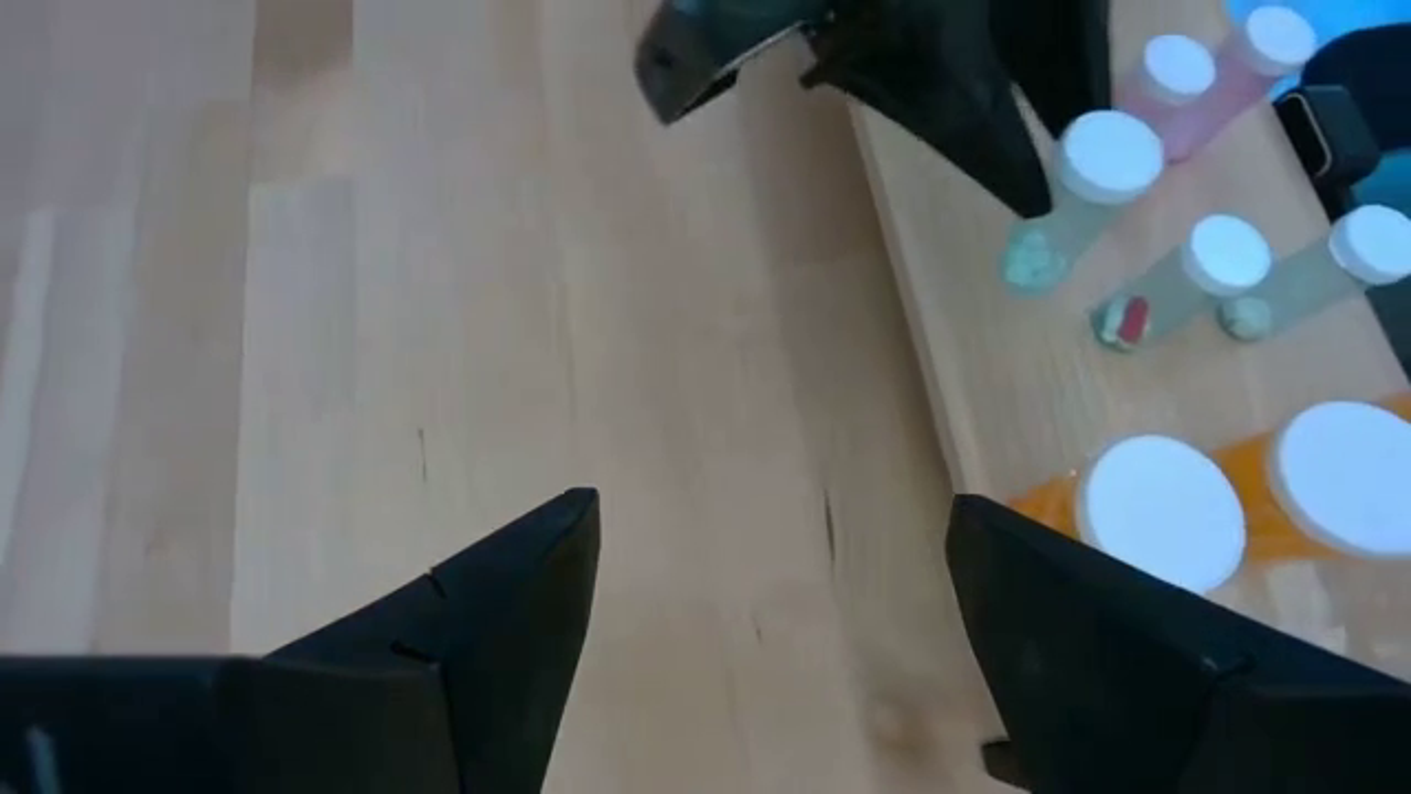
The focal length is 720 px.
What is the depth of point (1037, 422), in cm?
27.5
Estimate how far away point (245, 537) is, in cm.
28.3
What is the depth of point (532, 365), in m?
0.314
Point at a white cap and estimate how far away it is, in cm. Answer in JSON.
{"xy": [1158, 503], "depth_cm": 19.8}
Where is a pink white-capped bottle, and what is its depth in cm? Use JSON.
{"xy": [1169, 80], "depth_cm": 25.2}
